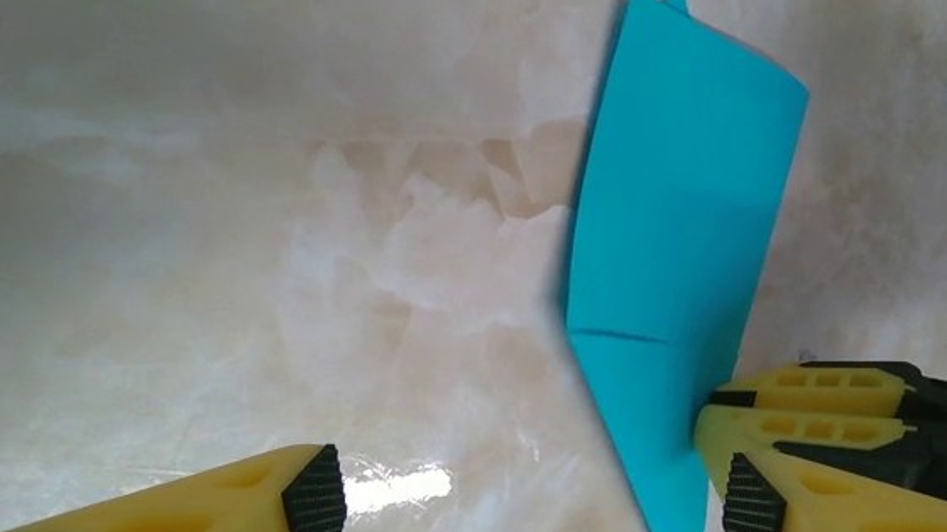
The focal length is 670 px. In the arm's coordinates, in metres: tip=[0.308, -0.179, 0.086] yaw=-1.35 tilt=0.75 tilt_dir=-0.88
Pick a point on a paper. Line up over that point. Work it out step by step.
Paper: at (677, 250)
Going straight down, the gripper lands at: (329, 356)
Offset right in the image ≈ 0.114 m
Offset up in the image ≈ 0.013 m
Image right, in the arm's axes = (cos(yaw), sin(yaw)) = (cos(-1.35), sin(-1.35)) = (0.219, -0.976)
Image up, in the arm's axes = (-sin(yaw), cos(yaw)) = (0.976, 0.219)
Move = offset right * image right + offset up * image up = 0.114 * (0.219, -0.976) + 0.013 * (0.976, 0.219) = (0.038, -0.108) m
Target = tip + move = (0.308, -0.179) + (0.038, -0.108) = (0.346, -0.287) m
Distance to move = sqrt(0.038^2 + (-0.108)^2) = 0.114 m
Lined up to begin with (within 0.02 m)? 0.114 >= 0.02, so no
